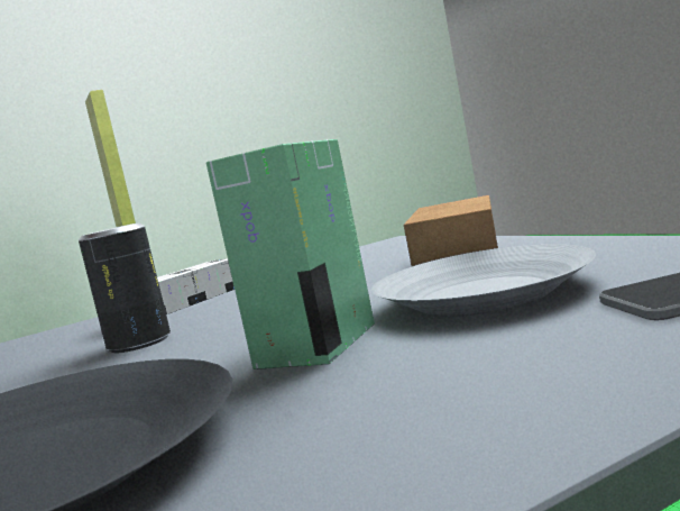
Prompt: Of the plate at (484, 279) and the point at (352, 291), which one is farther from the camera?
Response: The plate at (484, 279)

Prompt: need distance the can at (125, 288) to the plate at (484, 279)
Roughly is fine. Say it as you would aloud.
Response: Thirty-five centimetres

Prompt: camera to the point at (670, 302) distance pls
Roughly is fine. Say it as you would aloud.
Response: Forty-two centimetres

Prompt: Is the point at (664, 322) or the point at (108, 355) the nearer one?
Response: The point at (664, 322)

